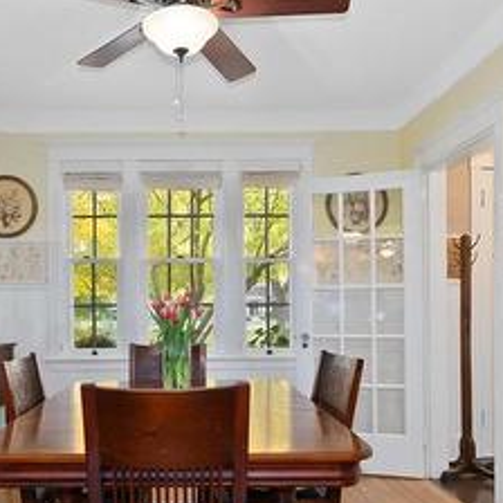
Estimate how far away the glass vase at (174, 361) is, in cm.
226.0
